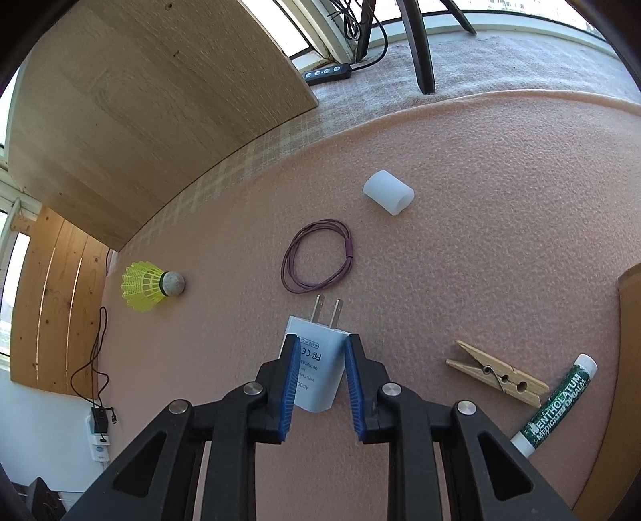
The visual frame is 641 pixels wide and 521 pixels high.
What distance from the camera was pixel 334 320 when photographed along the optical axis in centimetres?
14.5

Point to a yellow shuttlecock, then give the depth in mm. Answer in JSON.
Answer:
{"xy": [150, 287], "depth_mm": 221}

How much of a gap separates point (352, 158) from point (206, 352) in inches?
8.03

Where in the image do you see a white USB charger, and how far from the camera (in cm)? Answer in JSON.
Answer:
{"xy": [321, 361], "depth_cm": 12.2}

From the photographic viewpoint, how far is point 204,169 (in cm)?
29.0

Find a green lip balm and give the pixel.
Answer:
[555, 405]

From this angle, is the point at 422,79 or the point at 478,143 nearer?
the point at 478,143

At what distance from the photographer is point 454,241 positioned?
0.125 metres

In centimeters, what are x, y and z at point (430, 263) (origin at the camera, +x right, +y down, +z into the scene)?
(6.1, -0.8, 12.9)

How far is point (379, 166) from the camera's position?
0.162 m

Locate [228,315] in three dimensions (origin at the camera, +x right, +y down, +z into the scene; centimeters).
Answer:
(-7.7, 3.0, 19.4)

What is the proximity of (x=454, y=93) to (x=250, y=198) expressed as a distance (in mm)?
216

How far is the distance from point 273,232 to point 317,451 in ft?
0.536

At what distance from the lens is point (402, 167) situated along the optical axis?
15.3cm

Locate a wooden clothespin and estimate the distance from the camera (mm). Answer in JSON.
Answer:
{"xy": [497, 373], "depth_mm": 88}

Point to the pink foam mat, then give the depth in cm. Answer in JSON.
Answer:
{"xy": [481, 200], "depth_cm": 12.2}

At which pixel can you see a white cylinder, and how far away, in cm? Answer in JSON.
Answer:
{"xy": [388, 192], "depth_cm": 14.2}

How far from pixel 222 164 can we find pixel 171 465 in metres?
0.319

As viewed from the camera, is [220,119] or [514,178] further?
[220,119]

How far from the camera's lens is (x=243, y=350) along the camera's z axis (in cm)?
17.6

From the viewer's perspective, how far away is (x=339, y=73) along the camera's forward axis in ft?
0.700

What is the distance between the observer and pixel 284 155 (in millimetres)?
221

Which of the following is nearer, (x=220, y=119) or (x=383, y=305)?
(x=383, y=305)
